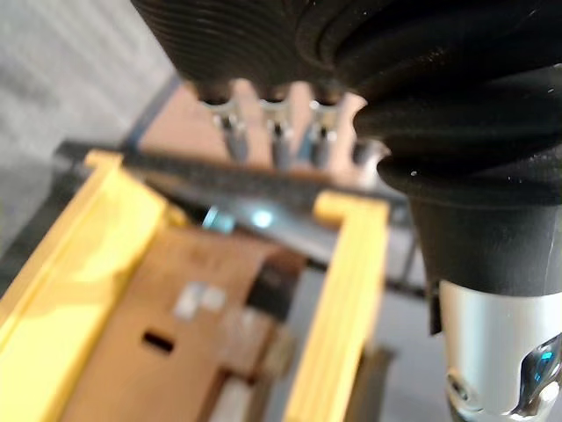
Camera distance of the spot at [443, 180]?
about 6.4cm
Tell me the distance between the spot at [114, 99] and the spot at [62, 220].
about 35.6cm
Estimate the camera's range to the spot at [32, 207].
about 55.8cm
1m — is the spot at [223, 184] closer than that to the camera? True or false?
true
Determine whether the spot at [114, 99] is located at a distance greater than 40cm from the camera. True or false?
true
